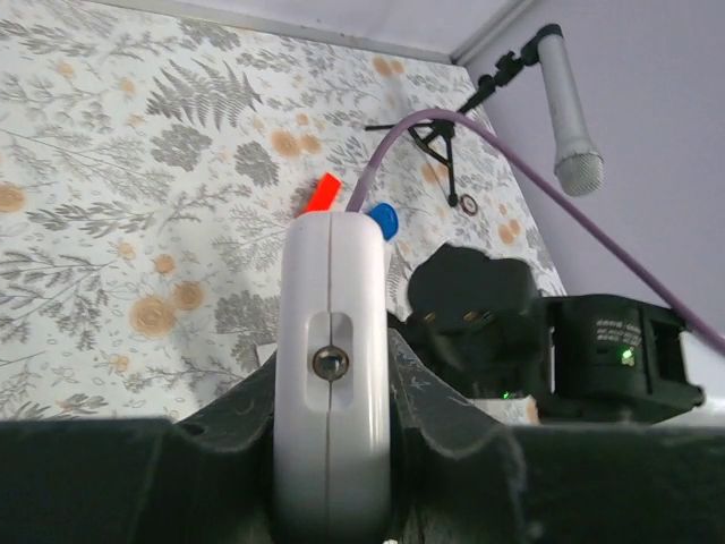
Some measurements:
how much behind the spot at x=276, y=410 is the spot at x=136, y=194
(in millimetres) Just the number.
415
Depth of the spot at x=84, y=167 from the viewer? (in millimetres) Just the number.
467
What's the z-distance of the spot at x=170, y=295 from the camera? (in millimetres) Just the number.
473
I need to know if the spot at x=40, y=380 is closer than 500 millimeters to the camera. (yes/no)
yes
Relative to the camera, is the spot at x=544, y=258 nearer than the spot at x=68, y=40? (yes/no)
no
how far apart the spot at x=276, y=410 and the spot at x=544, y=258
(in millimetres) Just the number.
906
